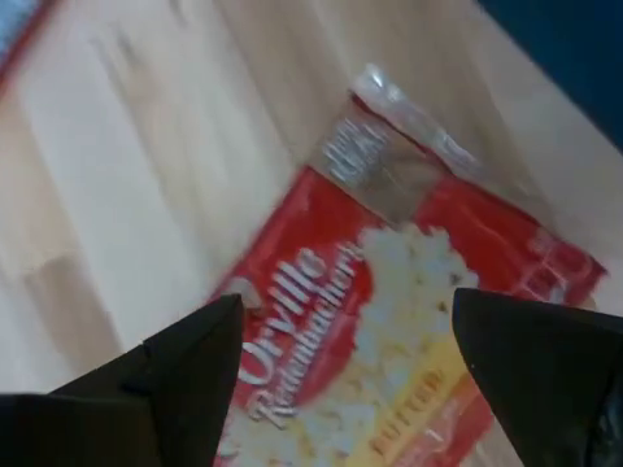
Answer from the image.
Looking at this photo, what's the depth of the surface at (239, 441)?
Roughly 0.134 m.
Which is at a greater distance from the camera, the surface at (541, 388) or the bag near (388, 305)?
The bag near (388, 305) is further.
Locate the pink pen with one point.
There isn't a pink pen in this view.
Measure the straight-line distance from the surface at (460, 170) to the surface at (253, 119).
About 0.071 m.
